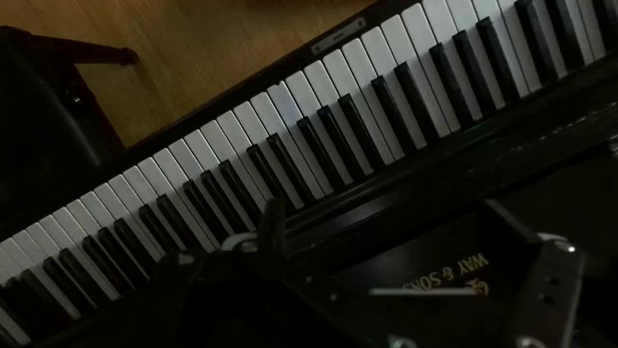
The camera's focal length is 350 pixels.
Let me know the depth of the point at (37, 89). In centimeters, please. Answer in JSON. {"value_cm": 70.8}
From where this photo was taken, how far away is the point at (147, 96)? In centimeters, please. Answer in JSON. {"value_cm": 125.1}
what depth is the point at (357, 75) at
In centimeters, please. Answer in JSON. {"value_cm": 39.4}
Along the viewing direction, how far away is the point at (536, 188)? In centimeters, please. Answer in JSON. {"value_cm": 37.6}
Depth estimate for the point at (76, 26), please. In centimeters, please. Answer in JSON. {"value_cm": 119.3}
